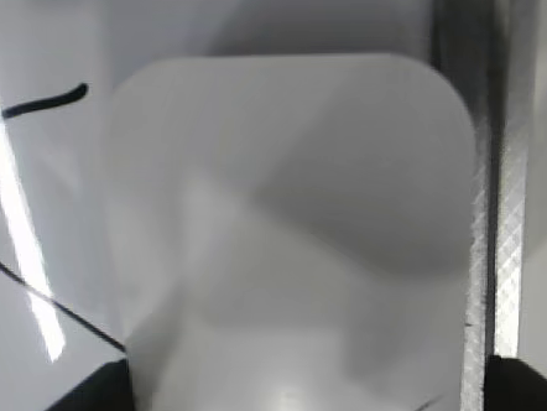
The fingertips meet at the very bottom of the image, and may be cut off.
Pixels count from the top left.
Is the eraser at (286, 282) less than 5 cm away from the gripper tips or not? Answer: yep
